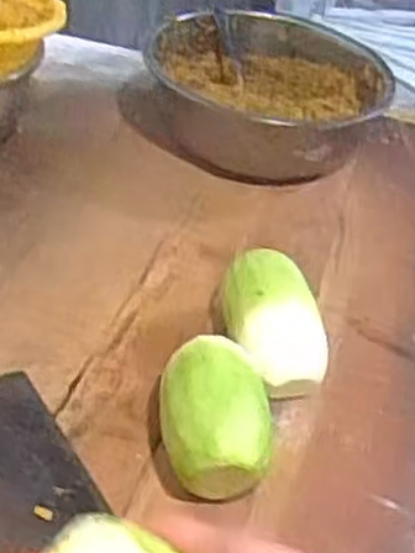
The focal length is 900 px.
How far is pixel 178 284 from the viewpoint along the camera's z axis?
0.935 metres

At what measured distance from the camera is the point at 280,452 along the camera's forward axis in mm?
745

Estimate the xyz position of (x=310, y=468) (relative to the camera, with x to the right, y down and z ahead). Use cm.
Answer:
(8.2, 15.2, 72.8)

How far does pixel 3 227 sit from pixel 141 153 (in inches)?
9.07

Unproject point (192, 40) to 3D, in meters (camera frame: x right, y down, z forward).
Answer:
(-0.022, -0.330, 1.248)

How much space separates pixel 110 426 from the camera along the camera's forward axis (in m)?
0.758

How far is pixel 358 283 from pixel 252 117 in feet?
0.738

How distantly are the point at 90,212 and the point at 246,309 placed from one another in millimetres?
291

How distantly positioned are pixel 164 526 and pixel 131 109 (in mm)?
744

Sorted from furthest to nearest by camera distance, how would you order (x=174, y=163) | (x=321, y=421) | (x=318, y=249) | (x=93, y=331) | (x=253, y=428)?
(x=174, y=163), (x=318, y=249), (x=93, y=331), (x=321, y=421), (x=253, y=428)

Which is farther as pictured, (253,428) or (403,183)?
(403,183)

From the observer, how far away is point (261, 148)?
3.457 feet

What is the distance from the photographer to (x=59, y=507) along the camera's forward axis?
2.196 feet

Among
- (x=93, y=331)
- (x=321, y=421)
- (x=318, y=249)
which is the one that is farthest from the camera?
(x=318, y=249)

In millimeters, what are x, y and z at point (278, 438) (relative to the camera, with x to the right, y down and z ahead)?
(59, 135, 765)

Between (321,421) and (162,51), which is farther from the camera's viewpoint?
(162,51)

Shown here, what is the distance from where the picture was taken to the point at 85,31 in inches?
63.33

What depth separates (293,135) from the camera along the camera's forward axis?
102.1 cm

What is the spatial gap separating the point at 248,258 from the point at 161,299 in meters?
0.119

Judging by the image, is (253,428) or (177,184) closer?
(253,428)

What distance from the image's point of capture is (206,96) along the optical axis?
3.499 feet

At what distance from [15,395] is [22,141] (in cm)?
46.6

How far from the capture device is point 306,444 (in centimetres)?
74.3
